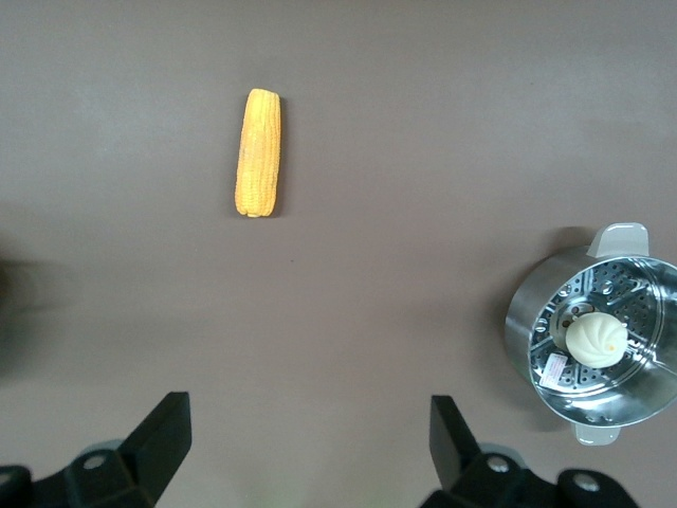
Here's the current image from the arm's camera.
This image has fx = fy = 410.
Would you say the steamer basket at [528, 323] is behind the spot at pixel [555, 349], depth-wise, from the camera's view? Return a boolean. false
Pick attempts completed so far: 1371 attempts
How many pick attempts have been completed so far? 1371 pick attempts have been completed so far.
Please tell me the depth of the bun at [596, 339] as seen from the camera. 558 mm
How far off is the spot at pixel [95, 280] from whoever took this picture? 568 mm
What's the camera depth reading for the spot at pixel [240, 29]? 506 mm
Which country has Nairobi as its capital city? Kenya
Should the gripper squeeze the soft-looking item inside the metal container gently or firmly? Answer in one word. Gently
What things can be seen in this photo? There is a corn cob, a metal steamer with a white bun inside, and two black gripper fingers on a grey surface.
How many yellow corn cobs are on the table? There is one yellow corn cob on the table.
